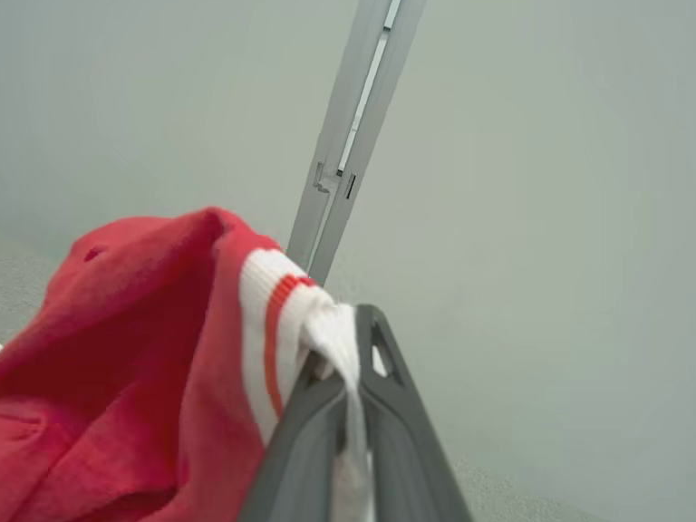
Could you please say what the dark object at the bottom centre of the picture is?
A robot gripper
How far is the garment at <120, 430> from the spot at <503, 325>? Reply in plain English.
Looks like 57.2 cm.
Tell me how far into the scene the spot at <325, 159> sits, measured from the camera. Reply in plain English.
It's roughly 63.4 cm from the lens.
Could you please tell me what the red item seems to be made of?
Soft fabric
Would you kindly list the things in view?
A red cloth item with a white striped band, a dark gripper, and a grey metal strip against a pale surface.
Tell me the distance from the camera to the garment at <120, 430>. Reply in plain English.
It's about 14.4 cm away.
